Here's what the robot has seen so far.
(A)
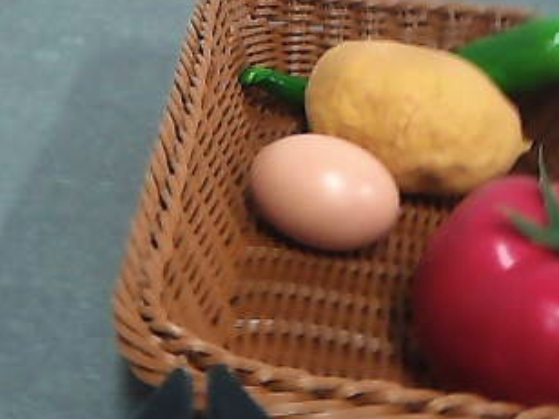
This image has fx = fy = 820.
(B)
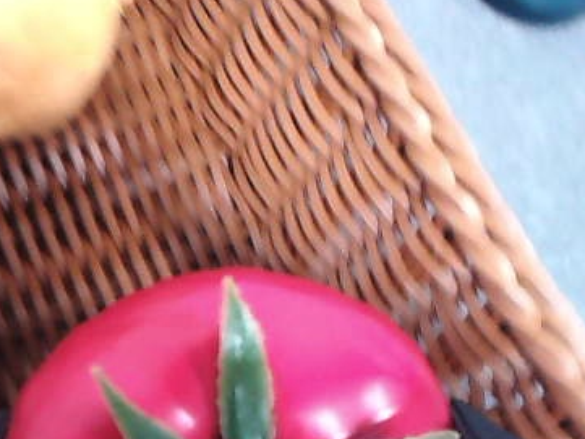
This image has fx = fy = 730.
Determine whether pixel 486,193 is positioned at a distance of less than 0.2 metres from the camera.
yes
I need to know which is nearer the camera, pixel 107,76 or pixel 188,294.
pixel 188,294
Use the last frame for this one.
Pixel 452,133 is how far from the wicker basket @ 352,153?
0.023 metres
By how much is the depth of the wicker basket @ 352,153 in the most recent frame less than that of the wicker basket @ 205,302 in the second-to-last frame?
0.109 metres
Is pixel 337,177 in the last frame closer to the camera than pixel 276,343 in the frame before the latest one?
yes
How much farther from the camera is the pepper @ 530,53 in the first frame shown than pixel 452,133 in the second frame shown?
0.237 metres
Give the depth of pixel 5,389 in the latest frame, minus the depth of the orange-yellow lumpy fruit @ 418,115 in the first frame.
-0.167 metres
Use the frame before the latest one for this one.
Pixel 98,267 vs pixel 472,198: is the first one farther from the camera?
yes
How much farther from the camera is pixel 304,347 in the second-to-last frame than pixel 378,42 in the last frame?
0.128 metres
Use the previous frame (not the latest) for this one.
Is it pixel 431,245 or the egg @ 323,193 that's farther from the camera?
the egg @ 323,193
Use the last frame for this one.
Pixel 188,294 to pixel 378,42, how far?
0.069 metres
